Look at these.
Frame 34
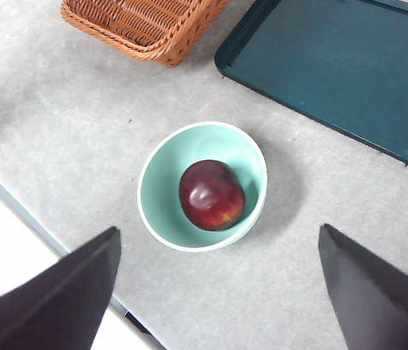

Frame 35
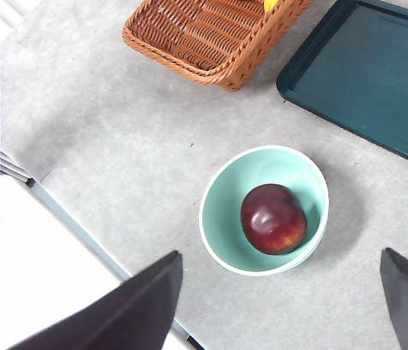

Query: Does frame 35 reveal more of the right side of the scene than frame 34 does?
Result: No
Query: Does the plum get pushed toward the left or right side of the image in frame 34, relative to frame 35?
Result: Left
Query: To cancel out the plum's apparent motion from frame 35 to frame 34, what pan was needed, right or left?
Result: Left
